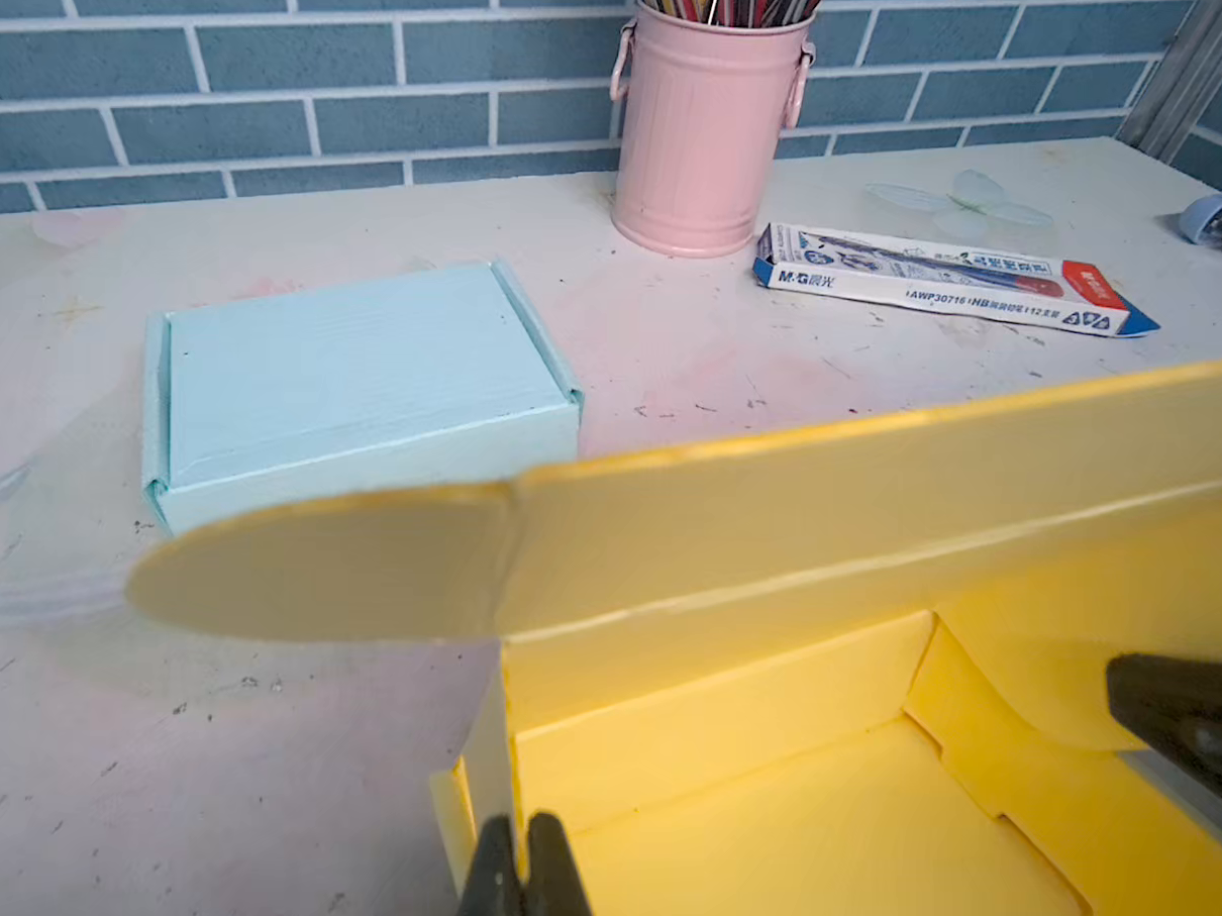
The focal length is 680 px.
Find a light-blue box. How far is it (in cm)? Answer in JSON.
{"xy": [404, 380], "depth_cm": 26.4}
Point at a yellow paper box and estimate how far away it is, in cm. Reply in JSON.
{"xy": [869, 876], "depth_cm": 18.6}
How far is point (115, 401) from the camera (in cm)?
31.6
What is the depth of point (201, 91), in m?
0.443
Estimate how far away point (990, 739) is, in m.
0.192
